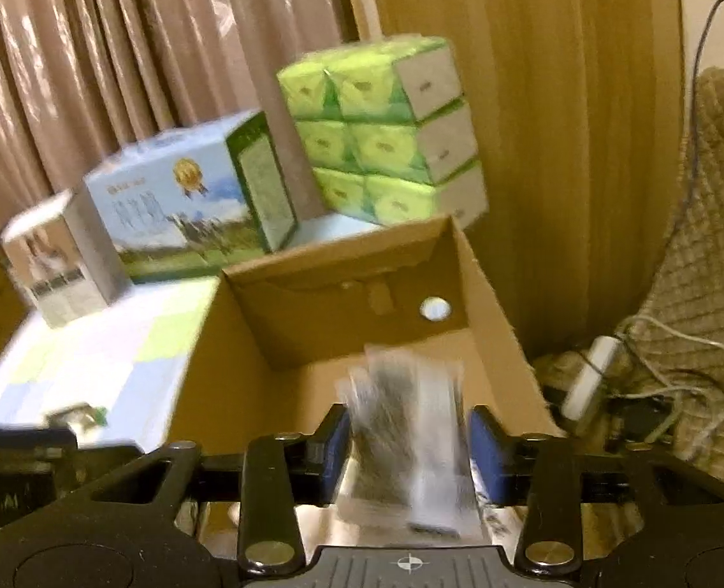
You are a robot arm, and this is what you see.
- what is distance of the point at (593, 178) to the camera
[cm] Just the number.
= 74
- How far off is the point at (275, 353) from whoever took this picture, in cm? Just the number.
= 48
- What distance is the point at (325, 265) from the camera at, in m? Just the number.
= 0.42
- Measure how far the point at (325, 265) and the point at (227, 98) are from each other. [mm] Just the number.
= 1239
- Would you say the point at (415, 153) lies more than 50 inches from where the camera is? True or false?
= false
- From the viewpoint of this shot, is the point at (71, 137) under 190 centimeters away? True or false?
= true
